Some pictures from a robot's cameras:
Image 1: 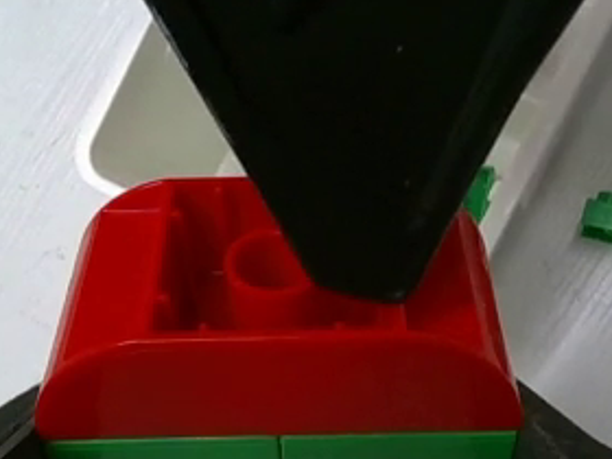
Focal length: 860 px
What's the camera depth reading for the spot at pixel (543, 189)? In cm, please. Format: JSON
{"answer_cm": 34.4}
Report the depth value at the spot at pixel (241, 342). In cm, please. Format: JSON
{"answer_cm": 9.9}
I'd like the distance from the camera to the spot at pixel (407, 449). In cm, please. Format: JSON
{"answer_cm": 10.9}
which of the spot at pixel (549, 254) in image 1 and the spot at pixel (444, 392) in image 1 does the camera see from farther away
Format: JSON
{"answer": "spot at pixel (549, 254) in image 1"}
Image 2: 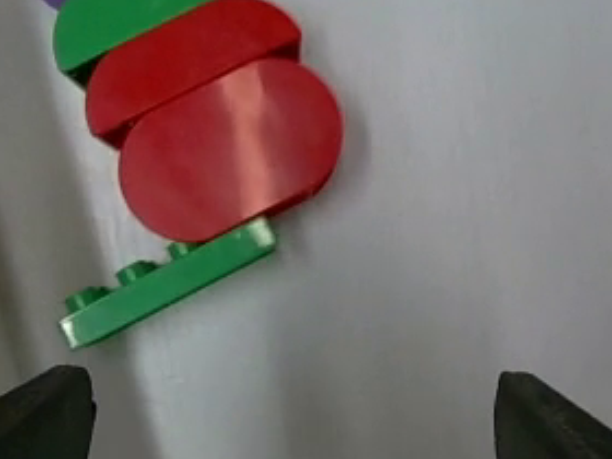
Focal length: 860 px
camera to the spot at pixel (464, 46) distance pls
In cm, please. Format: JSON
{"answer_cm": 27.1}
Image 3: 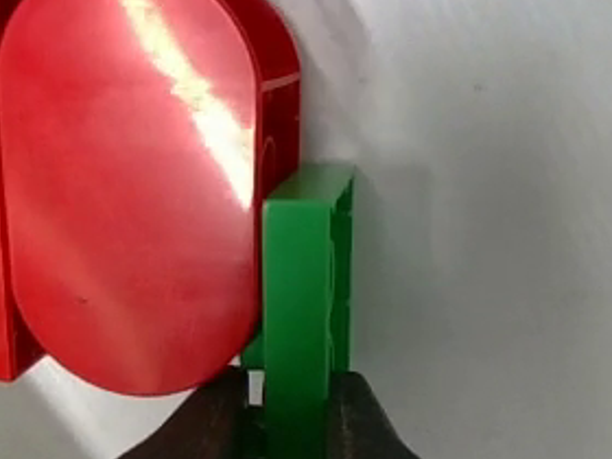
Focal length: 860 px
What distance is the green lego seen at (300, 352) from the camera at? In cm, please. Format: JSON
{"answer_cm": 12.3}
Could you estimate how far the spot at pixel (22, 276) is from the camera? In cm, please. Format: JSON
{"answer_cm": 12.6}
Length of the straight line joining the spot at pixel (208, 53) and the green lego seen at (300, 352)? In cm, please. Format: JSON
{"answer_cm": 4.3}
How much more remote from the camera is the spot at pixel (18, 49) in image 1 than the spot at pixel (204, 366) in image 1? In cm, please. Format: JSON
{"answer_cm": 32.3}
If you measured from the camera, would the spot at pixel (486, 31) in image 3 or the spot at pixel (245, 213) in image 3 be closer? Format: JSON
{"answer": "spot at pixel (245, 213) in image 3"}
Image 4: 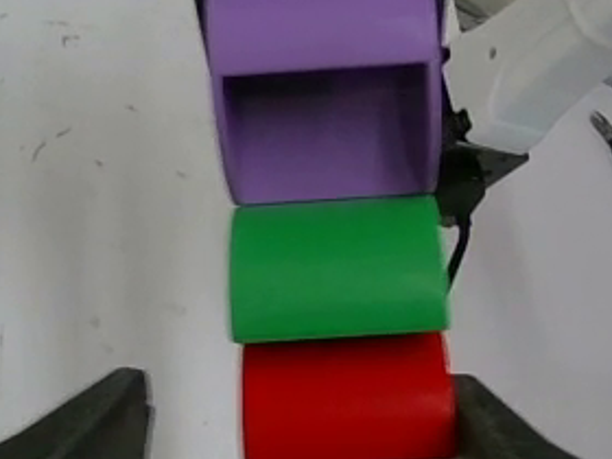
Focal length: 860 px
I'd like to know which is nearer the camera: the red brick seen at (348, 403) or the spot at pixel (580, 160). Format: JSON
{"answer": "red brick seen at (348, 403)"}
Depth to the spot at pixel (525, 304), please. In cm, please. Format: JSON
{"answer_cm": 71.4}
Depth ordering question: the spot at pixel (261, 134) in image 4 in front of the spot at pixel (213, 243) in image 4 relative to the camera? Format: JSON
{"answer": true}
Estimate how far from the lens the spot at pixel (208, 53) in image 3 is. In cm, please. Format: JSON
{"answer_cm": 11.5}
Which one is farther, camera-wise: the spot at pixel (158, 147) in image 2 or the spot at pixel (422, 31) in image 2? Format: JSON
{"answer": "spot at pixel (422, 31) in image 2"}
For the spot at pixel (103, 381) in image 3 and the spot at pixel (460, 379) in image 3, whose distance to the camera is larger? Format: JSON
{"answer": "spot at pixel (460, 379) in image 3"}
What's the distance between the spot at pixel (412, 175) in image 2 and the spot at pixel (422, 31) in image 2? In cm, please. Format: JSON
{"answer_cm": 4.5}
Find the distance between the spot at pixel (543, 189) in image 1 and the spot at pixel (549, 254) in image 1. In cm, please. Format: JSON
{"answer_cm": 2.7}
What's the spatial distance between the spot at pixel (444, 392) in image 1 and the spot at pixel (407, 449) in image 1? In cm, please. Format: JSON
{"answer_cm": 1.1}
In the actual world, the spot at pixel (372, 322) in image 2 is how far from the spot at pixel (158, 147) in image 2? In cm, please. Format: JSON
{"answer_cm": 8.5}
